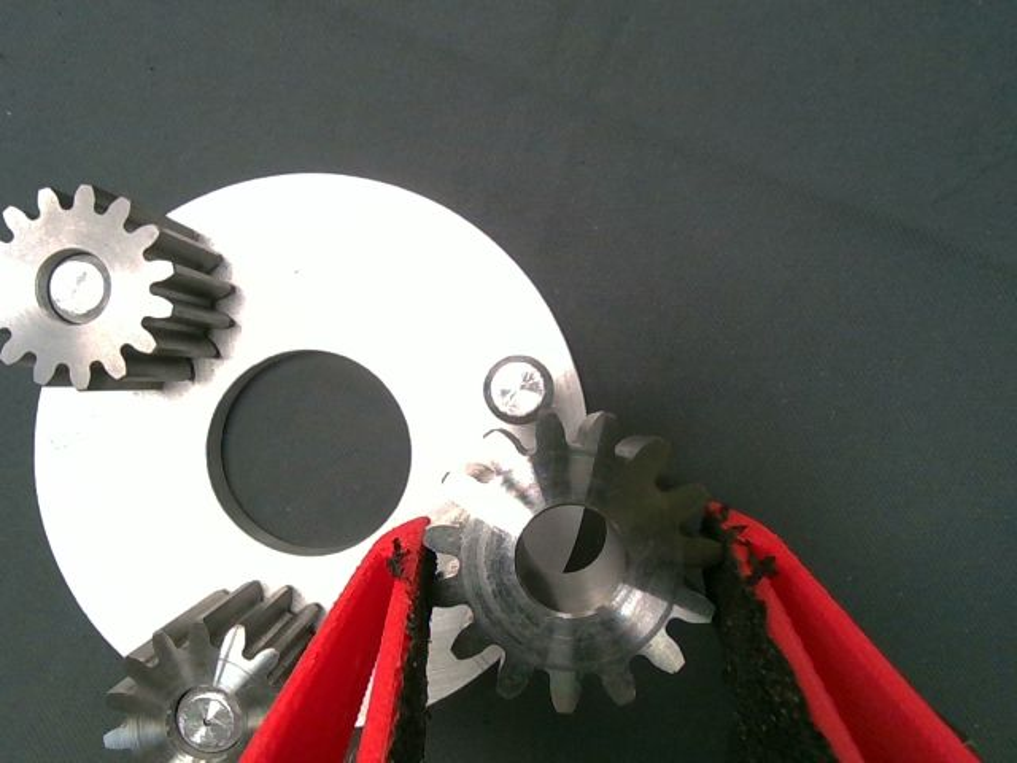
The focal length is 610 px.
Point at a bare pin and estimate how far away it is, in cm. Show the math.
Location: (517, 385)
Edges: (494, 412), (542, 364)
Size in pixels = √((542 − 494)² + (412 − 364)²) = 68 px
True size ≈ 1.4 cm
Depth = focal length × true size ÷ size in pixels = 610 × 1.4 ÷ 68 = 12.6 cm
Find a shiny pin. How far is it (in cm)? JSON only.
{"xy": [96, 294], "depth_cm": 12.7}
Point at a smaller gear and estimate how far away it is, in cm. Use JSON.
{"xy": [620, 614], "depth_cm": 8.2}
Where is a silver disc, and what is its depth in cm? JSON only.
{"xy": [366, 256], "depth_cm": 15.3}
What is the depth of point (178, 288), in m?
0.133
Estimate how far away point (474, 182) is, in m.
0.160
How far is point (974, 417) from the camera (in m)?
0.163
